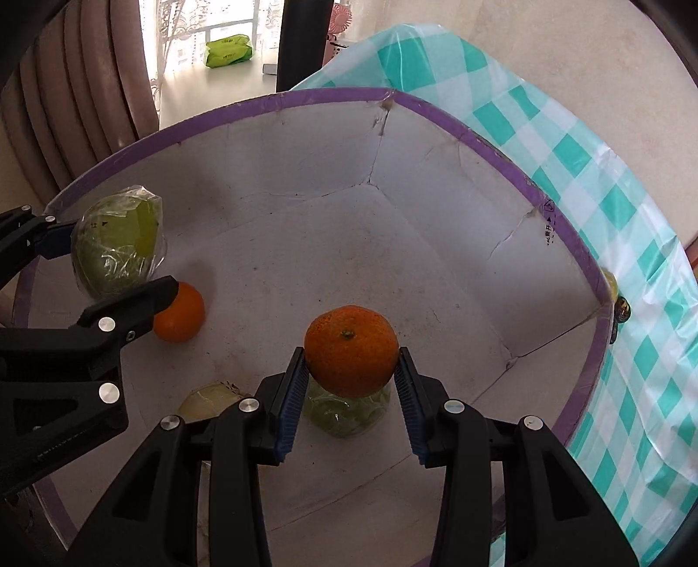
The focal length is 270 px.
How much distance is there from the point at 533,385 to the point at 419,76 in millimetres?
289

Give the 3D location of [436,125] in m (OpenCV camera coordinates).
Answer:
(0.071, -0.136, 0.185)

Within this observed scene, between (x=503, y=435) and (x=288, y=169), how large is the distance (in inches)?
9.50

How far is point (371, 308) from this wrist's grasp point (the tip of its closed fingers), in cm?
8.8

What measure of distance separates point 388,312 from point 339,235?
0.085 metres

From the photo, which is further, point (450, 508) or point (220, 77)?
point (220, 77)

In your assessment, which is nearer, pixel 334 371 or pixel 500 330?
pixel 334 371

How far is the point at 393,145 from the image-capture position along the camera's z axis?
0.230 m

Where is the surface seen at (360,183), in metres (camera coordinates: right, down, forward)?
(0.011, -0.117, 0.282)

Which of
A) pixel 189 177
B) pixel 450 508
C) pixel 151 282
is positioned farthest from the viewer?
pixel 189 177

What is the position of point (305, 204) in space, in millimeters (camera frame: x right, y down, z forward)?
(-46, -85, 258)

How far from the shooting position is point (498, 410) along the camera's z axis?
144 mm

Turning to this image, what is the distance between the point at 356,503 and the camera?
5.30 inches

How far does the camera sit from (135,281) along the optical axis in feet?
0.293

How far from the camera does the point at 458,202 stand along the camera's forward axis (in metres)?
0.207

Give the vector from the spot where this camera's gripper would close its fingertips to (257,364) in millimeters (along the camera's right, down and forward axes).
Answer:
(-68, 17, 51)

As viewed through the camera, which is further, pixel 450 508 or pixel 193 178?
pixel 193 178

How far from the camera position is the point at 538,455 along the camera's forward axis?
0.051 metres

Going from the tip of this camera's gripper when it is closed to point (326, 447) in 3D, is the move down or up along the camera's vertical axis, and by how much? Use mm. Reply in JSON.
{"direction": "down", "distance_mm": 70}

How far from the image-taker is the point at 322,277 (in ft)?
0.726

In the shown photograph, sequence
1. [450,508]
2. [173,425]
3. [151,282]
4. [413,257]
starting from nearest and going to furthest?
[450,508] → [173,425] → [151,282] → [413,257]

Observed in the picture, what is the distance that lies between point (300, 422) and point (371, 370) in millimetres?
94

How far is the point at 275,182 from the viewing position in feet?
0.735

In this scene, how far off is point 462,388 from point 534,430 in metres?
0.137

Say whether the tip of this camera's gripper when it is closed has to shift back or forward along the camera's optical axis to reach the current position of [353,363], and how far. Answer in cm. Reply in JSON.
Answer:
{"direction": "back", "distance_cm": 2.7}

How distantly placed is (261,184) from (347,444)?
0.220 m

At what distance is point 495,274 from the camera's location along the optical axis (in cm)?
20.2
